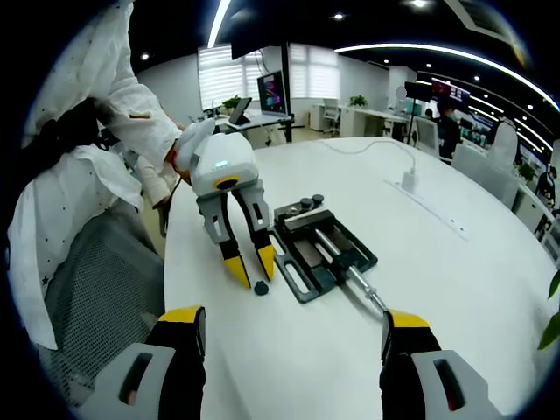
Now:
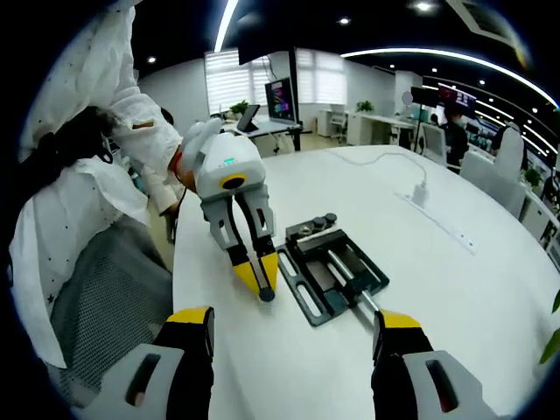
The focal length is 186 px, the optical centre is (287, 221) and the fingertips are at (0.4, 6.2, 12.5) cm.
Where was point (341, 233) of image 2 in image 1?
[328, 213]
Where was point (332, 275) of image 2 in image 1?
[319, 253]
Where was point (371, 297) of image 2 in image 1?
[360, 274]
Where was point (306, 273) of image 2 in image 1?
[294, 252]
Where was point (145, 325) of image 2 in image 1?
[138, 311]
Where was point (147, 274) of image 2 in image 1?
[140, 259]
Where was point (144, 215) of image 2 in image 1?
[138, 199]
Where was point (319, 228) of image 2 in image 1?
[307, 208]
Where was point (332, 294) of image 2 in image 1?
[319, 271]
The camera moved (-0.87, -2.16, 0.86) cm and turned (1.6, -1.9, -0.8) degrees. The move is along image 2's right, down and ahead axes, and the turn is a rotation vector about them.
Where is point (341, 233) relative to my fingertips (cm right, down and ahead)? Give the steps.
Match in image 1: (328, 213)
Lens distortion: small
With the camera's turn undone = (328, 213) rotated by (-1.6, 1.9, 0.8) degrees = (335, 219)
Disparity in y = 219 − 233 = -14 px
Pixels from centre = 219 − 221 = -2 px
Depth = (focal length × move down − pixels from centre × move ahead) ÷ disparity = (186 × (-2.16) − (-2) × 0.86) ÷ (-14) = (-401.76 − (-1.72)) ÷ (-14) = -400.04 ÷ (-14) = 28.6 cm
Right of the camera ≈ 8.6 cm
Down from the camera ≈ 1.9 cm
Offset = (right, down, depth) − fingertips = (8.6, 1.9, 28.6) − (0.4, 6.2, 12.5) = (8.2, -4.3, 16.1) cm
Between the fingers? no
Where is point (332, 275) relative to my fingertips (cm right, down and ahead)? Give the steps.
Match in image 1: (319, 253)
Lens distortion: too large to triangulate
Estimated depth ≈ 23.8 cm
Right of the camera ≈ 6.0 cm
Down from the camera ≈ 7.3 cm
Offset = (right, down, depth) − fingertips = (6.0, 7.3, 23.8) − (0.4, 6.2, 12.5) = (5.6, 1.1, 11.3) cm
Between the fingers? no
